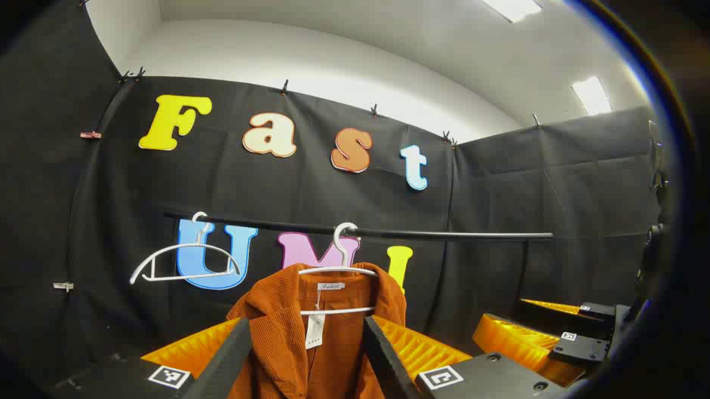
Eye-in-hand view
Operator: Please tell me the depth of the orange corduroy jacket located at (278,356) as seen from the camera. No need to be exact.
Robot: That's 28 centimeters.
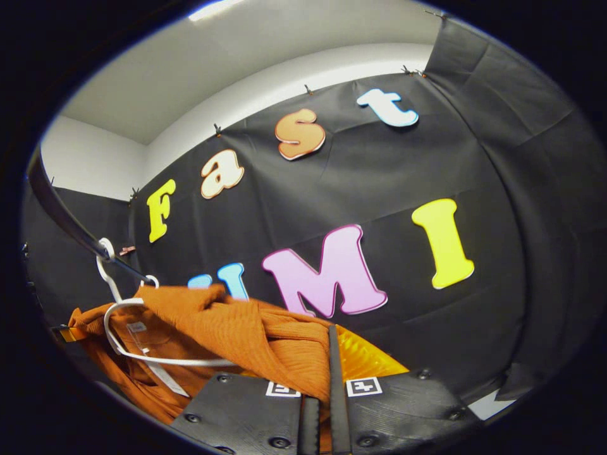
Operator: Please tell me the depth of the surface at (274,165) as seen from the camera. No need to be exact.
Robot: That's 73 centimeters.
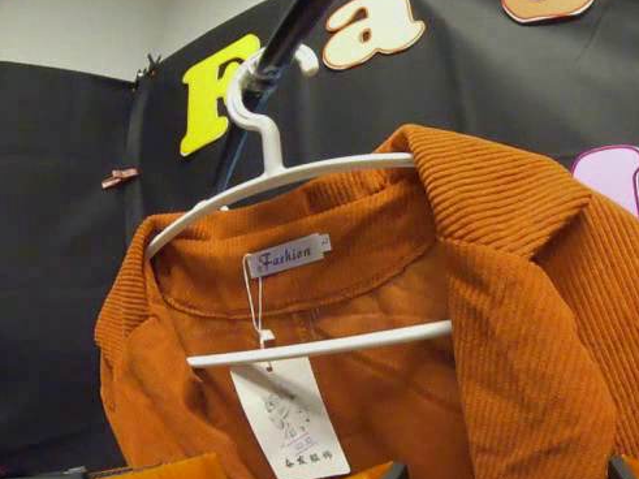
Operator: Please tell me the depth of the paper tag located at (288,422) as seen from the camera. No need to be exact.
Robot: That's 23 centimeters.
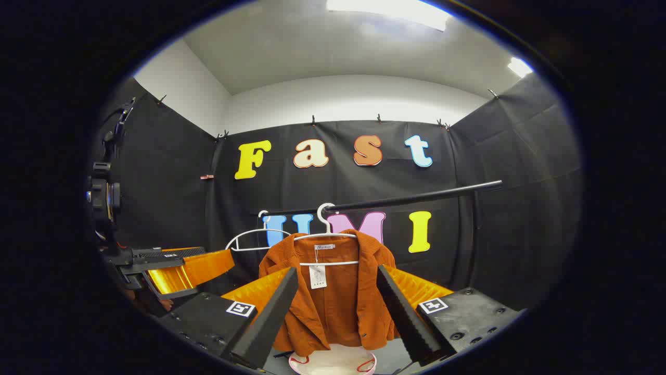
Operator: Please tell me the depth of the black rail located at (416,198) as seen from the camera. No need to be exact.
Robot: That's 32 centimeters.
